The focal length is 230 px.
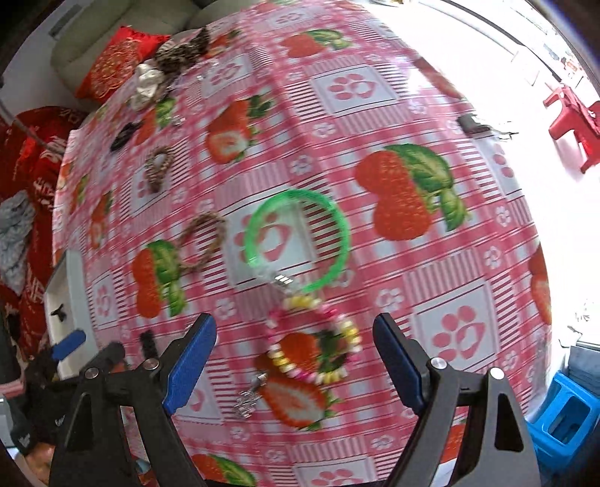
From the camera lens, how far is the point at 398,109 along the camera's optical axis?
0.168 m

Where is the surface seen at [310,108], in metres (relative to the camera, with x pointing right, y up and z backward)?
(0.016, 0.141, -0.189)

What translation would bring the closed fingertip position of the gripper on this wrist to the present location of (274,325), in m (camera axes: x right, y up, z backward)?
(-0.016, -0.016, -0.040)

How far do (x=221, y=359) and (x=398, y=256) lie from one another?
16.8 centimetres

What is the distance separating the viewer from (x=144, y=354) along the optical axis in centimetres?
20.5

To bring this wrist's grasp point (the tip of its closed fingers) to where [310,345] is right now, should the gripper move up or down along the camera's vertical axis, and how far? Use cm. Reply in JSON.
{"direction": "down", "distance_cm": 3.1}

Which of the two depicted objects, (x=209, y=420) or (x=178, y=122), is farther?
(x=178, y=122)

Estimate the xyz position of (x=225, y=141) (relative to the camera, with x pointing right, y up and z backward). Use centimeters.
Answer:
(-7.0, 11.7, -20.8)

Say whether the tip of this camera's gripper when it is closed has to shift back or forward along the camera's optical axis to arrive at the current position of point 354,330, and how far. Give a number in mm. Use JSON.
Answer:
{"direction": "forward", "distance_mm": 24}

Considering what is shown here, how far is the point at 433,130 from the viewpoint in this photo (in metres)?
0.158

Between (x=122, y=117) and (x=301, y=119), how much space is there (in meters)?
0.393

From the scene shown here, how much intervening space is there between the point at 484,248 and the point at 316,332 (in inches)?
5.93

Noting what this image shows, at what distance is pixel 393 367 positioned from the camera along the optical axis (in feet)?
0.271

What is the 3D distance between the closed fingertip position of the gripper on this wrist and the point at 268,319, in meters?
0.049

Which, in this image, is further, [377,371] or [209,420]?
[209,420]

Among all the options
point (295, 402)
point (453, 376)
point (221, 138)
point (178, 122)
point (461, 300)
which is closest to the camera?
point (453, 376)

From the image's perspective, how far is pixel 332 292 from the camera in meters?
0.164

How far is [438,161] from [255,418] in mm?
272

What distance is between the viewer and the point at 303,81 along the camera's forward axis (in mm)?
197

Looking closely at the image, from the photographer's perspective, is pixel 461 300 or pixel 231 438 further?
pixel 231 438

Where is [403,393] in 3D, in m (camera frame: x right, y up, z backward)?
(0.041, -0.052, -0.069)

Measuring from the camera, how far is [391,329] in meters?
0.091

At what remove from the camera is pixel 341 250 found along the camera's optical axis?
0.534ft

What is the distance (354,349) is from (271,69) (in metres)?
0.306

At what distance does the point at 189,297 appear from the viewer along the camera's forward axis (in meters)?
0.195

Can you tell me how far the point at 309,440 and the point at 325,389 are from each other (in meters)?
0.058

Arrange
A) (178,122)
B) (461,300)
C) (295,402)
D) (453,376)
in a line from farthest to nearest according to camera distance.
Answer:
(178,122), (295,402), (461,300), (453,376)
